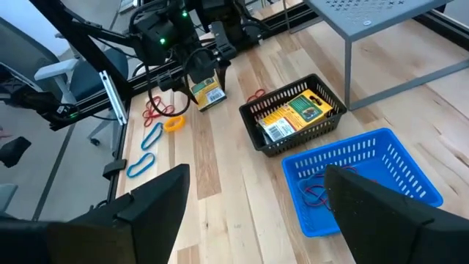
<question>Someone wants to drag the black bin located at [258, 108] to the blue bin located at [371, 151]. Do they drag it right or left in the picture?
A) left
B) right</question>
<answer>B) right</answer>
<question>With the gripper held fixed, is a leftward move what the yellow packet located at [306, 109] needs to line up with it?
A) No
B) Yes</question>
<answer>B) Yes</answer>
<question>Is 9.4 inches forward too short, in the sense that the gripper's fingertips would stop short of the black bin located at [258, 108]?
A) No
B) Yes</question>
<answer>B) Yes</answer>
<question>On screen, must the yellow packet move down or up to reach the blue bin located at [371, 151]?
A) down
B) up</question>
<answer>A) down</answer>
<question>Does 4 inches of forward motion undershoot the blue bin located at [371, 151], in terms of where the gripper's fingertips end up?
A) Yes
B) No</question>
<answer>A) Yes</answer>
